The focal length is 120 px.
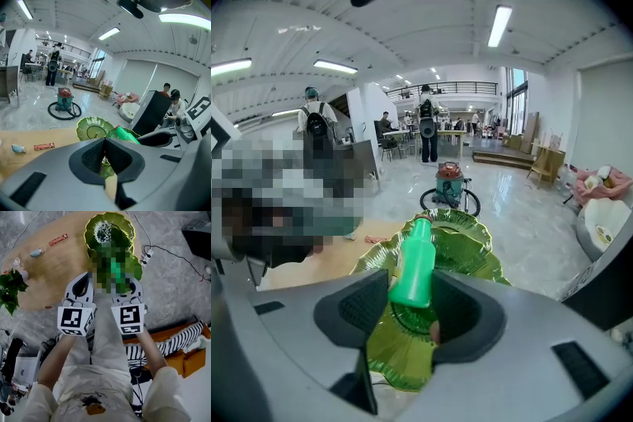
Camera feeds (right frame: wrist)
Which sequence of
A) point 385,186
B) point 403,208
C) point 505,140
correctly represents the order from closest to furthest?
1. point 403,208
2. point 385,186
3. point 505,140

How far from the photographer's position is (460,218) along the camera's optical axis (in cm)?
31.7

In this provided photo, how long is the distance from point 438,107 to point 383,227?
293.8 cm

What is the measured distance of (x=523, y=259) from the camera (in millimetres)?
837

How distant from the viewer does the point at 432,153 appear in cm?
289.7

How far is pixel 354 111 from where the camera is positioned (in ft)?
11.184

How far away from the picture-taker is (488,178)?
2.059 meters

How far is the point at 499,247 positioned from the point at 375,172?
2.233 m

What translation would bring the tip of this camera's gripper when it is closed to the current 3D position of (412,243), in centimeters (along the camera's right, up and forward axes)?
(0.8, 2.3, 0.0)

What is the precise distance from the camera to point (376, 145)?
4.065m

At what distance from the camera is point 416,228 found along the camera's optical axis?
11.9cm

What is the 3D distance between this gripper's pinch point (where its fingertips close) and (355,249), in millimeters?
442

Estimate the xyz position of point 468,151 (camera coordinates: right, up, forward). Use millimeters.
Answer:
(1448, 1818, 3503)

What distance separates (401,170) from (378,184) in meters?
0.781

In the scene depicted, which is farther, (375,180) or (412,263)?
(375,180)

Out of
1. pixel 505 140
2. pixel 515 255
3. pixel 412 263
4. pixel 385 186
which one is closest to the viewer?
pixel 412 263

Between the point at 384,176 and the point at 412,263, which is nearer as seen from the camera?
the point at 412,263

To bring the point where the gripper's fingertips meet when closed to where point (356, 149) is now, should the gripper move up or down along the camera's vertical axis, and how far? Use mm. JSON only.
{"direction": "up", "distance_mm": 1002}

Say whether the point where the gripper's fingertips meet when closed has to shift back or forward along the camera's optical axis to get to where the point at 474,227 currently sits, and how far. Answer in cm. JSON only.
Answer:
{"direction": "forward", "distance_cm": 19.1}

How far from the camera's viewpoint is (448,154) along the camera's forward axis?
3541mm

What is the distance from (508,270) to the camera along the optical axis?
0.788 m

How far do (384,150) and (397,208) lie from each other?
2.841 m

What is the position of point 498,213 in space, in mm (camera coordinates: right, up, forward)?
(873, -25, 1319)

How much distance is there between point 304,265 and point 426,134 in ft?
9.764

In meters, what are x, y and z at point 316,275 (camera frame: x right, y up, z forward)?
(-0.395, -0.247, 0.344)

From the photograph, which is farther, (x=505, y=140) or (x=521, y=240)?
(x=505, y=140)

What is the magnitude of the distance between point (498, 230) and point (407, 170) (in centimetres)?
211.5
